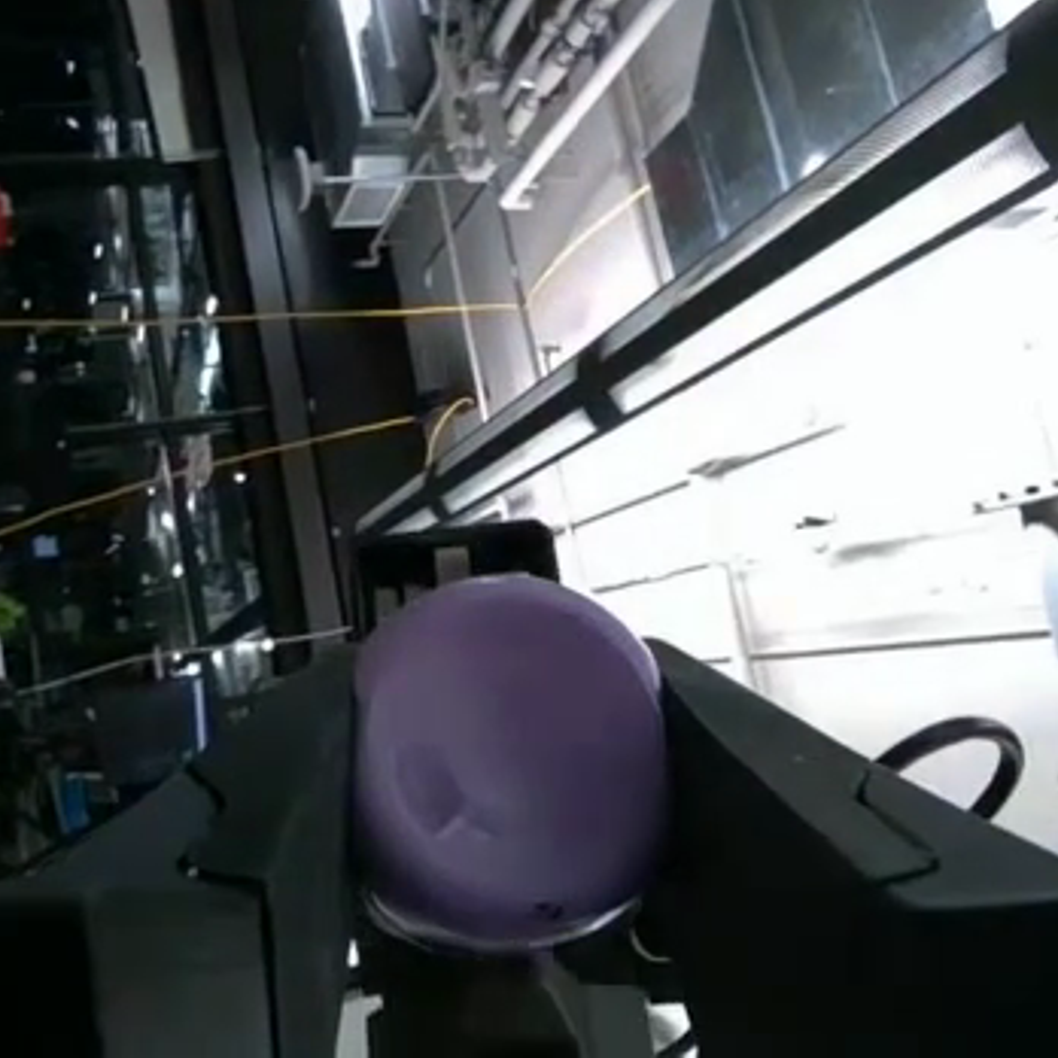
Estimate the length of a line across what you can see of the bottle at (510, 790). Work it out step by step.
Real size ~ 3.4 cm
Edge pixels: (510, 576), (510, 950)
Size in the image = 950 - 576 = 374 px
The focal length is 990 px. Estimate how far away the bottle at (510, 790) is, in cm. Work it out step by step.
Distance from the camera = focal length * real size / size in the image = 990 * 3.4 / 374 = 9.0 cm
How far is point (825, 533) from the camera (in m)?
2.601
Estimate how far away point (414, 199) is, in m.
5.207
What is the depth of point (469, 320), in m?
4.821
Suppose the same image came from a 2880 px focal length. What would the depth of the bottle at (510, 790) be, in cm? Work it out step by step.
Distance from the camera = focal length * real size / size in the image = 2880 * 3.4 / 374 = 26.2 cm
